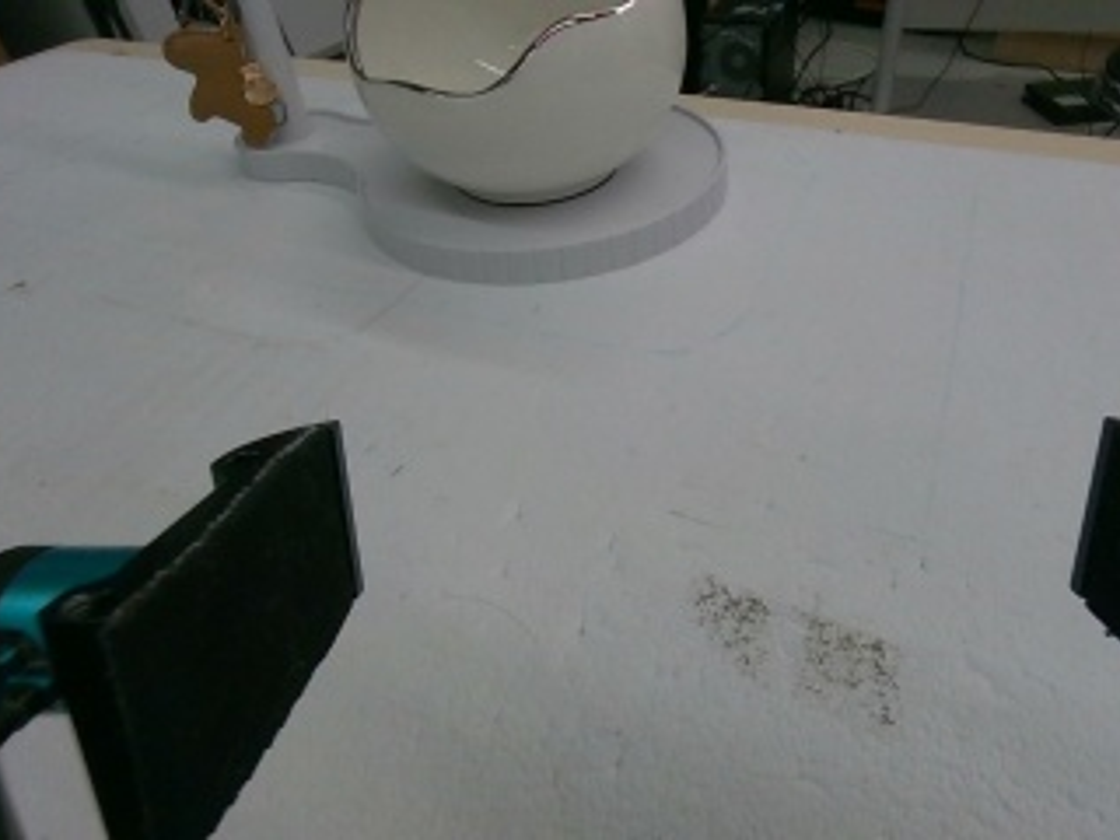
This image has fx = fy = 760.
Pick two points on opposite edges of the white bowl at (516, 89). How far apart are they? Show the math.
Physical size ≈ 11.7 cm
Edge pixels: (365, 101), (673, 101)
Apparent size = 673 - 365 = 308 px
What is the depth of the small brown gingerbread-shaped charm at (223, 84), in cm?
37.0
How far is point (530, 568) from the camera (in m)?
0.199
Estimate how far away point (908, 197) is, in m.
0.334
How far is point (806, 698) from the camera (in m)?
0.169
